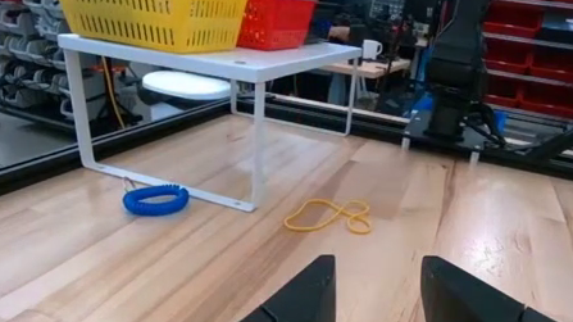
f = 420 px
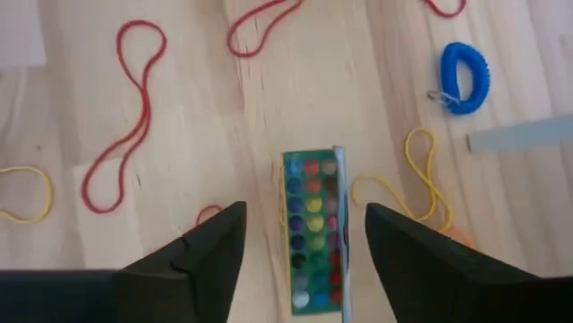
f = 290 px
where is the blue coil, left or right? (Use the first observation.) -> left
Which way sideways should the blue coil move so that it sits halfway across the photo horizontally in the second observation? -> left
